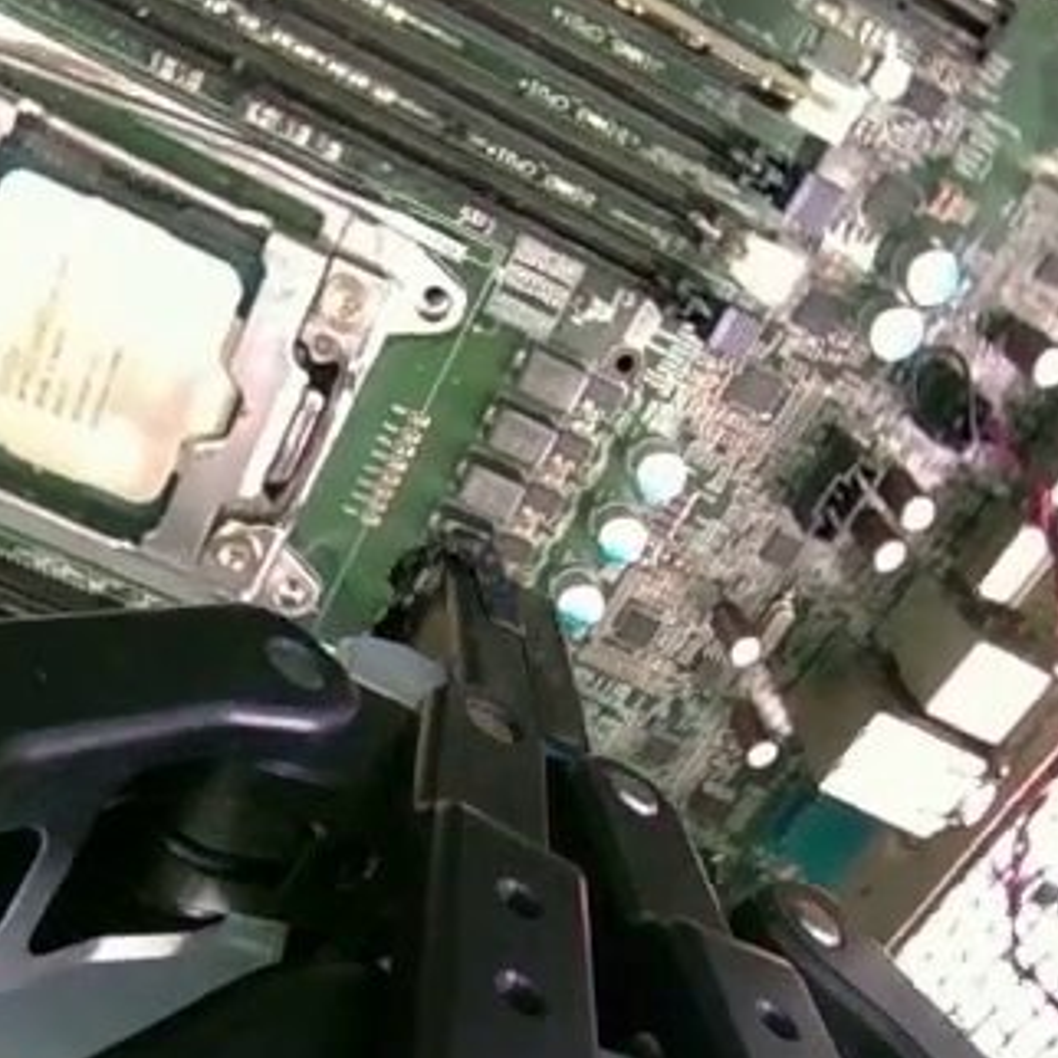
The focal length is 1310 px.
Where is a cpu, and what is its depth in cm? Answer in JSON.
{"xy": [100, 343], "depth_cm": 20.3}
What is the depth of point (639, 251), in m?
0.199
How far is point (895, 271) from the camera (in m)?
0.201
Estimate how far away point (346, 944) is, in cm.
10.4
